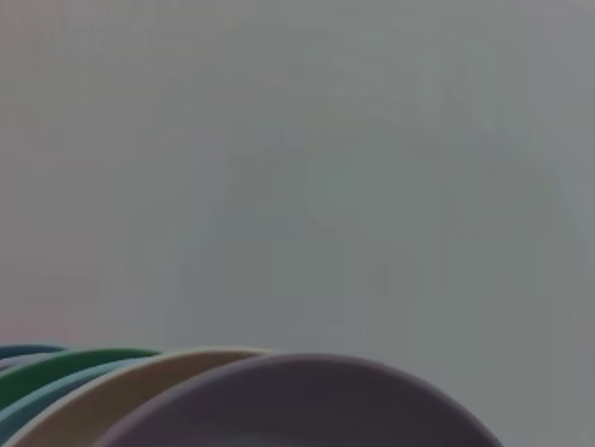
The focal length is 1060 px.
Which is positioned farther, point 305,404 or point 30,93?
point 30,93

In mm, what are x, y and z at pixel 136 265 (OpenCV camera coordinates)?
(-67, 17, 442)

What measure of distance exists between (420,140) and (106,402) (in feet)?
0.85

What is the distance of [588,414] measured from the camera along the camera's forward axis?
492 mm

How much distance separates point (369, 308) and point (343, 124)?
84 mm

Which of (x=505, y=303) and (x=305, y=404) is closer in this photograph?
(x=305, y=404)

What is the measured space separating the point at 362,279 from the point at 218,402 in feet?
0.73

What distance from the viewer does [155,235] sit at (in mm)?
445

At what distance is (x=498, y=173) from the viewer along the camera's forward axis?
0.49 meters

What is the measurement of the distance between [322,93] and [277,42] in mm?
30

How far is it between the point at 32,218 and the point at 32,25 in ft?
0.25

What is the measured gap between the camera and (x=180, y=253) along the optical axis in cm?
45.0

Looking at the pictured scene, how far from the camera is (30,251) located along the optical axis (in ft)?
1.38

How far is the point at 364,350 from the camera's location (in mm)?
469

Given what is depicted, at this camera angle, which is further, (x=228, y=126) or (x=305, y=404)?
(x=228, y=126)

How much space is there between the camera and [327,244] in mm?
469

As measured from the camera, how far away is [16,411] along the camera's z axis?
0.28 metres

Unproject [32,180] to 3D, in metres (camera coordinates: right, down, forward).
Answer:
(-0.104, -0.017, 0.420)

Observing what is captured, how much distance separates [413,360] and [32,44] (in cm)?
21.1

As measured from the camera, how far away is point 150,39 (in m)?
0.44

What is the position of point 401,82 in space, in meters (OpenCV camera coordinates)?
(0.048, -0.065, 0.485)
